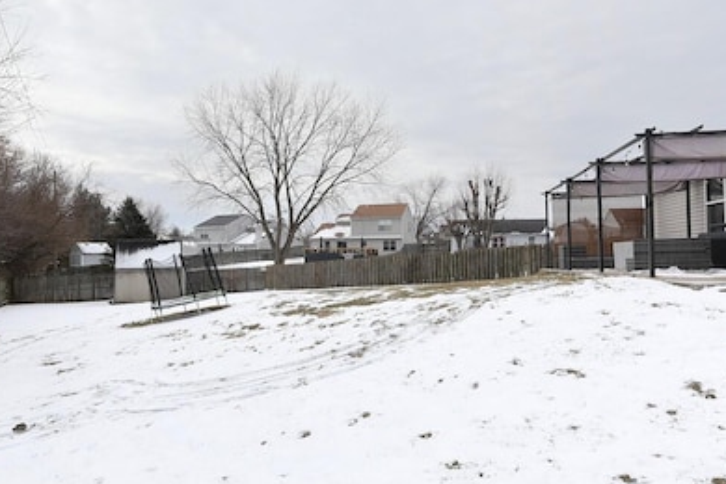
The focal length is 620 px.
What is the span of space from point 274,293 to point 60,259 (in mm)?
28057

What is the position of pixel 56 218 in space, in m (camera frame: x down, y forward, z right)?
(-1.39, 35.70, -18.36)

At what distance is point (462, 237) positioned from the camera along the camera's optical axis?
53.3 m

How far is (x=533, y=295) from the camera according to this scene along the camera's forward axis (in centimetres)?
933

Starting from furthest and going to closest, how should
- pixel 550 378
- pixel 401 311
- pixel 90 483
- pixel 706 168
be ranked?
pixel 706 168
pixel 401 311
pixel 550 378
pixel 90 483

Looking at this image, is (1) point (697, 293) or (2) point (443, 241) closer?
(1) point (697, 293)

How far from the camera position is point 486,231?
51234 millimetres

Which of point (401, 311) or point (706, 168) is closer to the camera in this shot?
point (401, 311)

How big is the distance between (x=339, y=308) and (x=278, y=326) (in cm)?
159

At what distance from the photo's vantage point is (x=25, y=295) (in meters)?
34.6

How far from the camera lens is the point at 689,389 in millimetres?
5207

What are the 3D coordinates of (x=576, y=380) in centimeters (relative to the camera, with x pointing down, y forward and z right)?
(123, 571, 187)

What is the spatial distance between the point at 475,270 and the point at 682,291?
9.59m

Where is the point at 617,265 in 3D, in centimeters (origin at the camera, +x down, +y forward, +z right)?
(61, 1682, 651)

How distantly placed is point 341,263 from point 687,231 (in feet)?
36.4

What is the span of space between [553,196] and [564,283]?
7.68 metres

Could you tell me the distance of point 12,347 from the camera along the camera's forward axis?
529 inches

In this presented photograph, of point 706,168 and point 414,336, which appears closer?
point 414,336

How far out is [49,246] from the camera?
35351mm

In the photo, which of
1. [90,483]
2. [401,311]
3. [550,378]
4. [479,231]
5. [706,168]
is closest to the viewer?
[90,483]

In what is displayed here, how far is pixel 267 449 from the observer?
5113 mm

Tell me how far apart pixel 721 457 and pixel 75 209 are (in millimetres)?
46067

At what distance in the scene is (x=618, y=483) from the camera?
3992 mm
